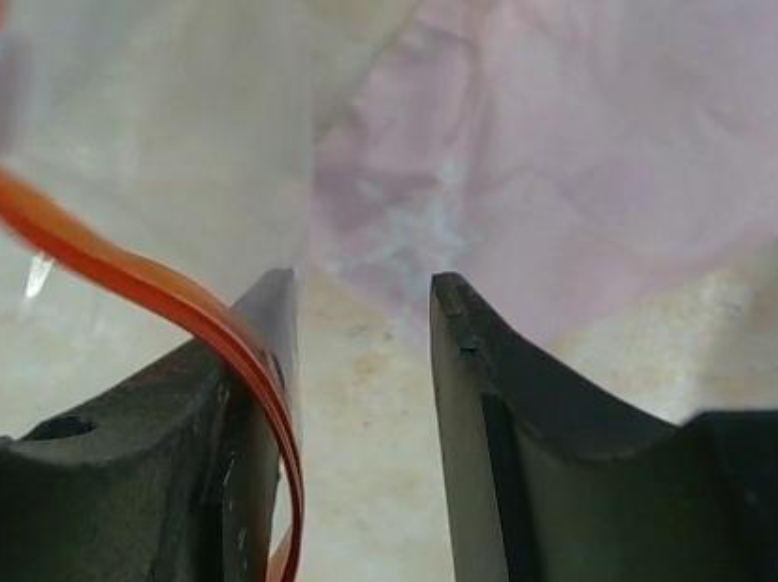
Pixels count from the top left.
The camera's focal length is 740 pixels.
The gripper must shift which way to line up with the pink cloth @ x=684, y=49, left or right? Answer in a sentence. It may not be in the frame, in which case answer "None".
It's right for the pink cloth @ x=684, y=49.
